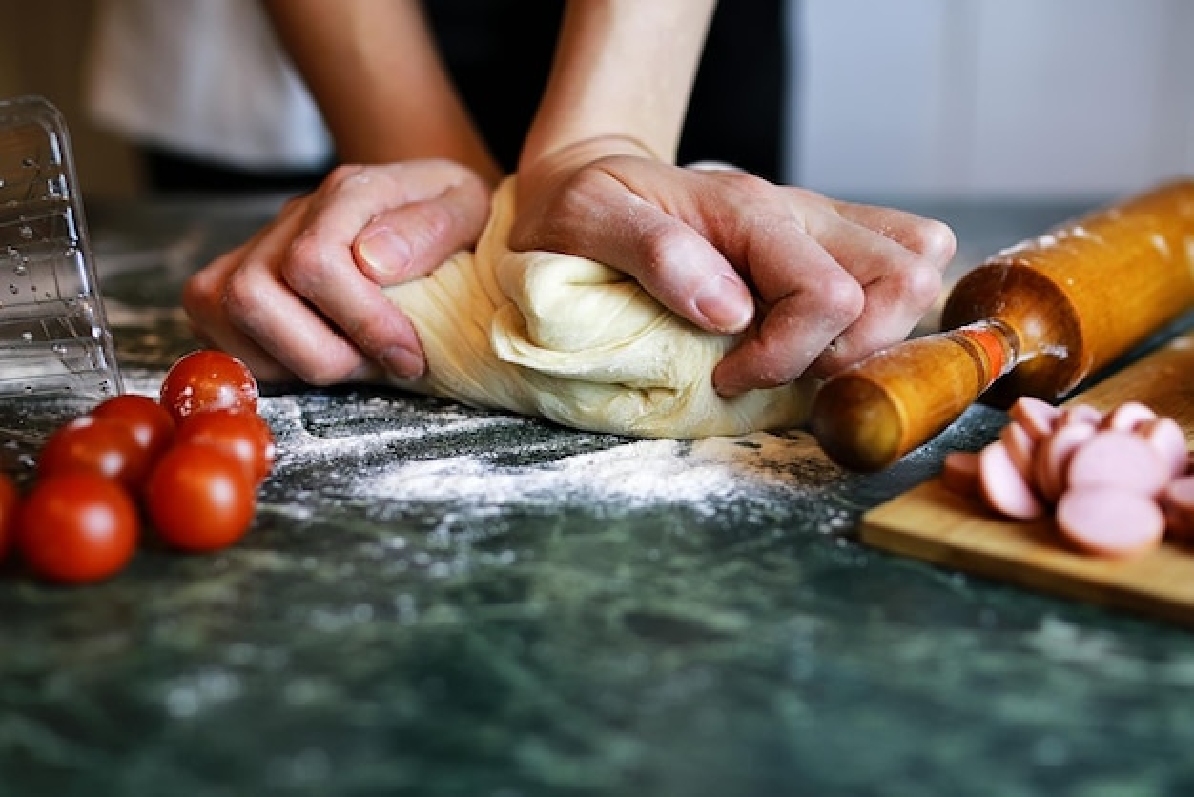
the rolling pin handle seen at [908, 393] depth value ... 56.4 cm
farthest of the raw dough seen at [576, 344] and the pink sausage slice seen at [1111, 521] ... The raw dough
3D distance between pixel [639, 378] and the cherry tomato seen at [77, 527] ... 19.8 cm
